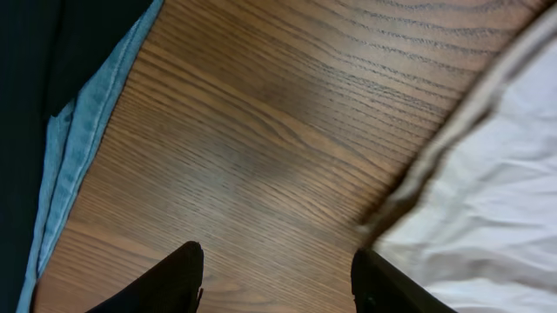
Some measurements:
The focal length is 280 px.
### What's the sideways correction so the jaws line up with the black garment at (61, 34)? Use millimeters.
left by 130 mm

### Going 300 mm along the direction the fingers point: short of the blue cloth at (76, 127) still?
nope

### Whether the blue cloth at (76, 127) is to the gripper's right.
nope

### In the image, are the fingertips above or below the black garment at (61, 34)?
below

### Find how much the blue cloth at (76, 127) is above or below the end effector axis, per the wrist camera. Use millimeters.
up by 4 mm

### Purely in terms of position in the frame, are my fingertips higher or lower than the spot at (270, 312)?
higher

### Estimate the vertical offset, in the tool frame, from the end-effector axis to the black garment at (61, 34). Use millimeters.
up by 65 mm

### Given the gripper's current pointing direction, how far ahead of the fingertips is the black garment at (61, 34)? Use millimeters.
approximately 112 mm

